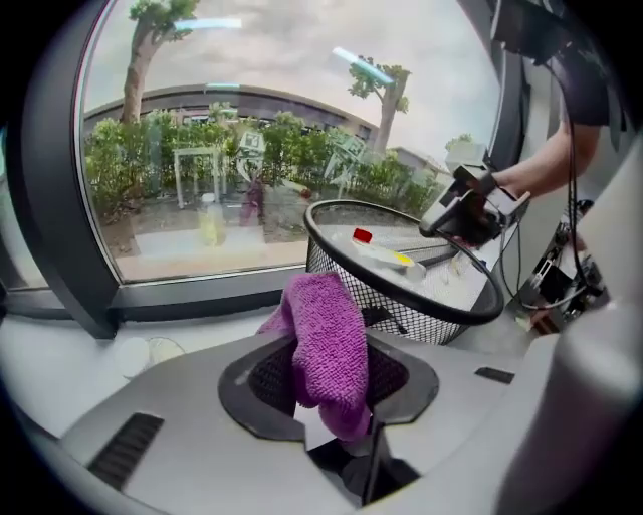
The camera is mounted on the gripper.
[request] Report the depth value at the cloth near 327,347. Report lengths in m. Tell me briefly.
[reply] From the viewpoint of this photo, the cloth near 327,347 is 0.074 metres away.
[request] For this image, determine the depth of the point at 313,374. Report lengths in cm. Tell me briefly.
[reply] The distance from the camera to the point at 313,374 is 6.6 centimetres.
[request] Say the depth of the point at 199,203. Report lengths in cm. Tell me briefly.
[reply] In camera coordinates, the point at 199,203 has a depth of 26.1 centimetres.
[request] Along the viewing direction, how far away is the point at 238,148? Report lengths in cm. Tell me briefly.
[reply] The camera is separated from the point at 238,148 by 24.1 centimetres.
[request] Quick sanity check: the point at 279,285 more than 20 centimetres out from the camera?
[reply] Yes
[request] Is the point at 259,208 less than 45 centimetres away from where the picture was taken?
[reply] Yes
